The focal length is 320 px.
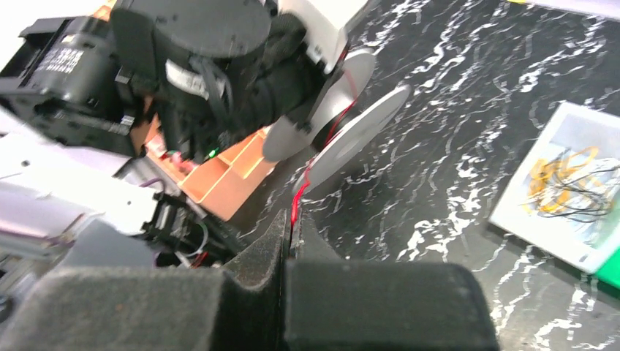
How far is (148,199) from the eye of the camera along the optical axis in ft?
1.517

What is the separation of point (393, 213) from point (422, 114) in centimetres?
19.7

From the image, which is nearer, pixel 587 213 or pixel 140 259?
pixel 587 213

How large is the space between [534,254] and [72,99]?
20.22 inches

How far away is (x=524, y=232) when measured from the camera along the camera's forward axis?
1.314ft

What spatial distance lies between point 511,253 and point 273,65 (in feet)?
1.315

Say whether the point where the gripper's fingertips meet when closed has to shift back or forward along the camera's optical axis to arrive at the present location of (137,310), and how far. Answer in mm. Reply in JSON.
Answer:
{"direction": "back", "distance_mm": 119}

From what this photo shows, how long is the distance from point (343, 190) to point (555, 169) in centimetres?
30.6

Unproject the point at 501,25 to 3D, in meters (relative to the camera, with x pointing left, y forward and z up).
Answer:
(-0.369, 0.607, 0.297)

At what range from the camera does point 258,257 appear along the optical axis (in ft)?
0.287

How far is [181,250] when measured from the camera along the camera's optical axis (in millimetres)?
542

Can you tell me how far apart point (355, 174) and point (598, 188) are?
0.331 metres

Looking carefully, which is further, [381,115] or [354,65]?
[381,115]

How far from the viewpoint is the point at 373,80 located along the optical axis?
2.109 ft

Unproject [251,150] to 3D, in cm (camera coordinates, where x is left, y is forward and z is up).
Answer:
(10.9, 58.4, 5.2)

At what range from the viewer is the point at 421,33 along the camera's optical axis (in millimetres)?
662

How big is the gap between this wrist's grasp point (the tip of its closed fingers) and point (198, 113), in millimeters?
88

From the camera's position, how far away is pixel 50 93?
0.574ft

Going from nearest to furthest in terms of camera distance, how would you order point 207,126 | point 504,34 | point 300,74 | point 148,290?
point 148,290 → point 207,126 → point 300,74 → point 504,34

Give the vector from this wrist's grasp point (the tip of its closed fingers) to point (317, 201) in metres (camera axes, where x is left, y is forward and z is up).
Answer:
(-0.020, 0.404, -0.022)

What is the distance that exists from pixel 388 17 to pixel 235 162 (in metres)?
0.481

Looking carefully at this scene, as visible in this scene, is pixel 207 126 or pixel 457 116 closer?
pixel 207 126

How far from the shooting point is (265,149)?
391mm

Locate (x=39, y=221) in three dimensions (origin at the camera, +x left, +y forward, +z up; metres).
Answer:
(0.582, 0.672, -0.091)

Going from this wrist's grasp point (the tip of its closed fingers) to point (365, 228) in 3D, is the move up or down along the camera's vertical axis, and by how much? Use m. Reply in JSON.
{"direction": "down", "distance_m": 0.061}

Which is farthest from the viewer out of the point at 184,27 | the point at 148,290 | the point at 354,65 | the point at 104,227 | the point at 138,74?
the point at 104,227

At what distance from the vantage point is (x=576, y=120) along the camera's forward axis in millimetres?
413
